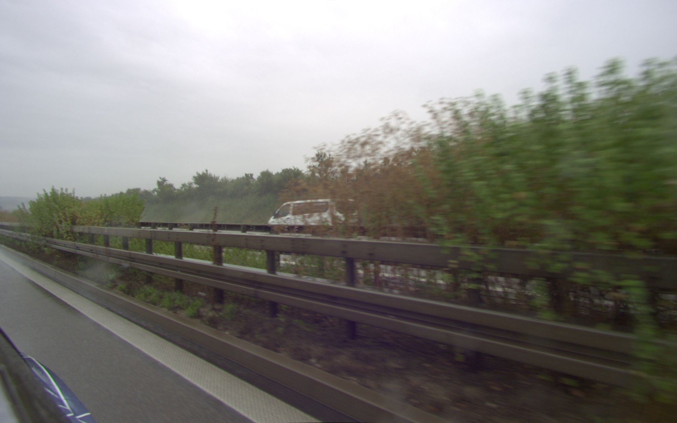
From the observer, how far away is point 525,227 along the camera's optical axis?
98.5 inches

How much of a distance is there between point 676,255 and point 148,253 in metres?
9.52

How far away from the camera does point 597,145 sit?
208cm

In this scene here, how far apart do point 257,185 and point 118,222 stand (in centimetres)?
3693

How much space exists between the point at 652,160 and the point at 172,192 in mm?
70495

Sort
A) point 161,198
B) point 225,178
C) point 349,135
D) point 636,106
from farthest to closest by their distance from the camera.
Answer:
point 161,198
point 225,178
point 349,135
point 636,106

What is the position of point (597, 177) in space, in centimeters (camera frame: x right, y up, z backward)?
(158, 19, -210)

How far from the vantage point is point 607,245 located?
6.54 ft

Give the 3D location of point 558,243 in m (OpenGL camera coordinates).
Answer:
(1.41, -0.20, -2.21)

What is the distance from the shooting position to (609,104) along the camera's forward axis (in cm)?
220

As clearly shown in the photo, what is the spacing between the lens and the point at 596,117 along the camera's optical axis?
2130 millimetres

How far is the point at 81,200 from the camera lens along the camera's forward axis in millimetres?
12187

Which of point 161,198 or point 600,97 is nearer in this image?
point 600,97

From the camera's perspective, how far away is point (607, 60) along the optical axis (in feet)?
6.83

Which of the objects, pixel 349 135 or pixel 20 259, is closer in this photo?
pixel 349 135

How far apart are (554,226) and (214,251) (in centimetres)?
717

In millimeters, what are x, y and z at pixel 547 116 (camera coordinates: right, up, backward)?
(1496, 636, -2453)

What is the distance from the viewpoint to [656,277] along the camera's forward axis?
6.25ft

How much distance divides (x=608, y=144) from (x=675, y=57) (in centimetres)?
64

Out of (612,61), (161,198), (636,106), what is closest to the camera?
(636,106)

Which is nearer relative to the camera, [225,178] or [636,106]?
[636,106]

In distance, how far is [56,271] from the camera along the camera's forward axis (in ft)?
28.8

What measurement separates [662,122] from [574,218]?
2.06ft
